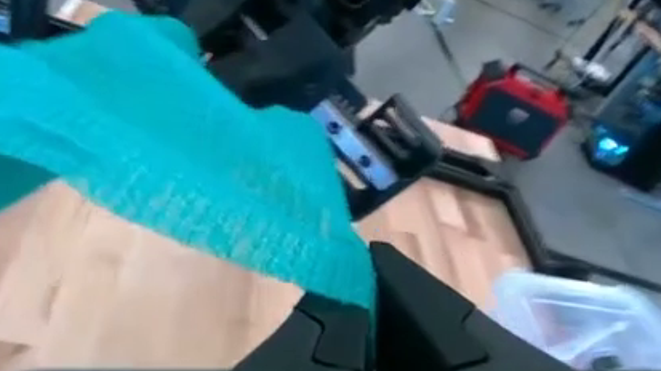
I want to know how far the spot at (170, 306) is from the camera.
0.46 metres
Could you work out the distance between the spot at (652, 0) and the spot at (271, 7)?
4.09 metres
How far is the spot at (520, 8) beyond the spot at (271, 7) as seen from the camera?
4.58 metres
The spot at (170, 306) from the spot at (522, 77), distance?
2.54 metres
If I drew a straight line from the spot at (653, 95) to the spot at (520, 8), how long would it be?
1.93 metres
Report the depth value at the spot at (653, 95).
3.19 metres
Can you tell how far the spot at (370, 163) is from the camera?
0.23 metres
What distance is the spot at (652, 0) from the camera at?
3.47 metres
